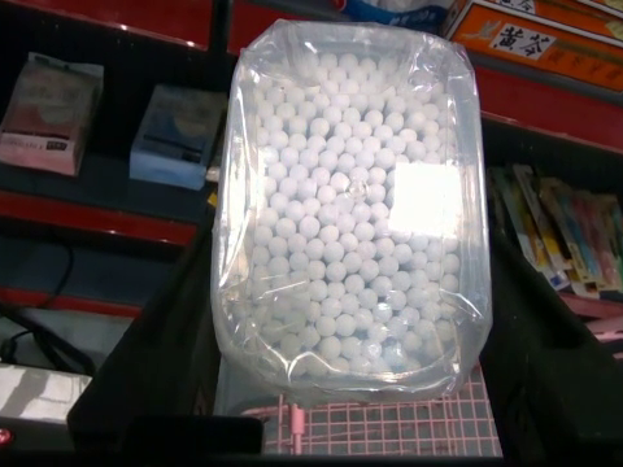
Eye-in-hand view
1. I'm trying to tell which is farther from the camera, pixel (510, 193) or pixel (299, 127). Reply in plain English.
Measured from the camera, the farther of pixel (510, 193) and pixel (299, 127) is pixel (510, 193).
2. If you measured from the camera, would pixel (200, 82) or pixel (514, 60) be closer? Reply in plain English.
Of pixel (200, 82) and pixel (514, 60), the shallower in depth is pixel (514, 60).
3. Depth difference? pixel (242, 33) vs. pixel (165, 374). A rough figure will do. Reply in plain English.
Depth-wise, pixel (242, 33) exceeds pixel (165, 374) by 0.26 m.
